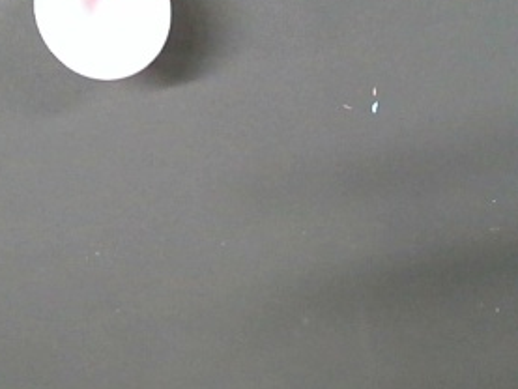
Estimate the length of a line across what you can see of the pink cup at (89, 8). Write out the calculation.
Actual size ~ 7.6 cm
Endpoints: (34, 8), (171, 8)
Size in pixels = 171 - 34 = 137 px
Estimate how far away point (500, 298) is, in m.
0.547
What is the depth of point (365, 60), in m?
0.488
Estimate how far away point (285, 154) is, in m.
0.510
